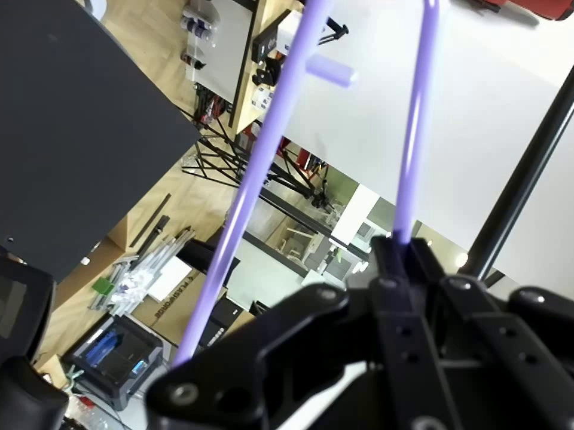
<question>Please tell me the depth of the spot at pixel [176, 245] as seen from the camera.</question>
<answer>About 4106 millimetres.</answer>
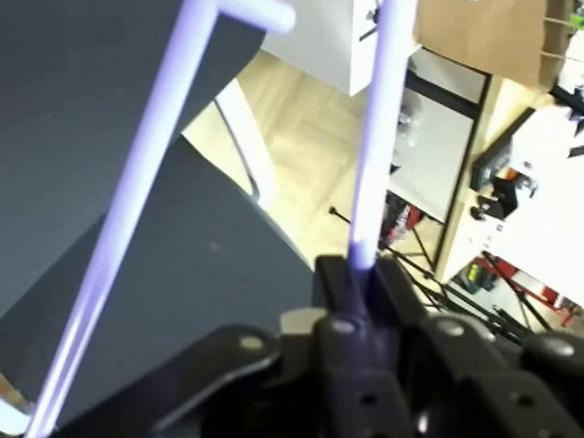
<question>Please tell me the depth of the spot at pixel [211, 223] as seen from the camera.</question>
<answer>About 1024 millimetres.</answer>
